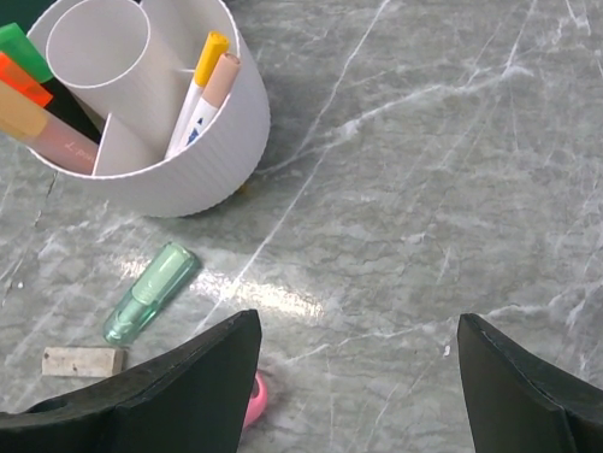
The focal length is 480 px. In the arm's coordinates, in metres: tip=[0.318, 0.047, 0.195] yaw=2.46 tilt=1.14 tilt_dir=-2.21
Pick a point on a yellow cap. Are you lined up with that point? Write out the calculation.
Yellow cap: pixel (217, 43)
Spot straight below the gripper: (393, 362)
Offset right in the image: about -0.089 m
Offset up in the image: about 0.166 m
Image right, in the arm's axes = (cos(yaw), sin(yaw)) = (cos(2.46), sin(2.46)) = (-0.777, 0.630)
Image up, in the arm's axes = (-sin(yaw), cos(yaw)) = (-0.630, -0.777)
Move = offset right * image right + offset up * image up = -0.089 * (-0.777, 0.630) + 0.166 * (-0.630, -0.777) = (-0.035, -0.185) m
Goal = tip + move = (0.318, 0.047) + (-0.035, -0.185) = (0.283, -0.138) m
Length of the move = sqrt((-0.035)^2 + (-0.185)^2) = 0.188 m
Lined up (within 0.02 m)? 0.188 >= 0.02, so no
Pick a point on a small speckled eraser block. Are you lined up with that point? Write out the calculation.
Small speckled eraser block: pixel (83, 363)
Spot straight below the gripper: (393, 362)
Offset right in the image: about -0.218 m
Offset up in the image: about -0.002 m
Image right, in the arm's axes = (cos(yaw), sin(yaw)) = (cos(2.46), sin(2.46)) = (-0.777, 0.630)
Image up, in the arm's axes = (-sin(yaw), cos(yaw)) = (-0.630, -0.777)
Move = offset right * image right + offset up * image up = -0.218 * (-0.777, 0.630) + (-0.002) * (-0.630, -0.777) = (0.171, -0.136) m
Goal = tip + move = (0.318, 0.047) + (0.171, -0.136) = (0.489, -0.089) m
Length of the move = sqrt(0.171^2 + (-0.136)^2) = 0.218 m
Lined up (within 0.02 m)? 0.218 >= 0.02, so no
